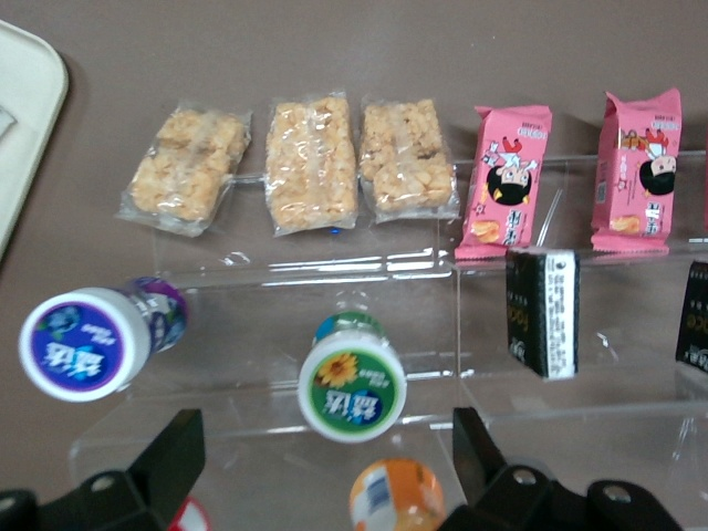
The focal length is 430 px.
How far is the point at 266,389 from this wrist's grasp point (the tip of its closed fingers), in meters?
0.25

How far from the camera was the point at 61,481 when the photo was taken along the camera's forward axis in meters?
0.38

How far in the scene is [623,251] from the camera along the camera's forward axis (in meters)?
0.34

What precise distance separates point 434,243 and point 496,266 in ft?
0.24

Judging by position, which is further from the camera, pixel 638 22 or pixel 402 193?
pixel 638 22

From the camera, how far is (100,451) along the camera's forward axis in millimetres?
370

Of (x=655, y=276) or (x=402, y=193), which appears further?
(x=655, y=276)

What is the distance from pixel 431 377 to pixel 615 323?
0.18m

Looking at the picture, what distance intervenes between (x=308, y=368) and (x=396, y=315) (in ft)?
0.57

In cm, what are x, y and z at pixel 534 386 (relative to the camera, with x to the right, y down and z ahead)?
(16.1, 11.1, 38.9)

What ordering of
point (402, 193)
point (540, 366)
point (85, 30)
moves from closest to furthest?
1. point (540, 366)
2. point (402, 193)
3. point (85, 30)

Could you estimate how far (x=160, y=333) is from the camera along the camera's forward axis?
0.810 ft

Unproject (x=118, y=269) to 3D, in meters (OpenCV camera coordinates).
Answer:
(-0.212, 0.003, 0.374)

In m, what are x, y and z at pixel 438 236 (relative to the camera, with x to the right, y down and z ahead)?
(0.071, -0.027, 0.378)

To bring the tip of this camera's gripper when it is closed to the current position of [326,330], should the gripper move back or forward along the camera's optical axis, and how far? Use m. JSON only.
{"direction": "forward", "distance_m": 0.120}

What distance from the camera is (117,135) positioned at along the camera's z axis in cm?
36.7

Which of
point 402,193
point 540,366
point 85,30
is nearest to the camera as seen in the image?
point 540,366

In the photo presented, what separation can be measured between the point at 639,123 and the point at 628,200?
0.06m

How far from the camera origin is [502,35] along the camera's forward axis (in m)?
0.37

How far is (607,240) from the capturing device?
33.6 cm

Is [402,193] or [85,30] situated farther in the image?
[85,30]

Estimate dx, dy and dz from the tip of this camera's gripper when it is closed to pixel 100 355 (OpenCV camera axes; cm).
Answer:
(-11.7, -1.0, 5.1)

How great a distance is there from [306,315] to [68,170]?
9.57 inches

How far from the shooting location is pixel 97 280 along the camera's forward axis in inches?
14.71

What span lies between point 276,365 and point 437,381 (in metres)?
0.15

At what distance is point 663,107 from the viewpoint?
32.0cm

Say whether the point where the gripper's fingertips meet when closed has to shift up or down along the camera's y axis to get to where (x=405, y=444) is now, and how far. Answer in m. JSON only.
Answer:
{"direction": "down", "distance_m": 0.110}
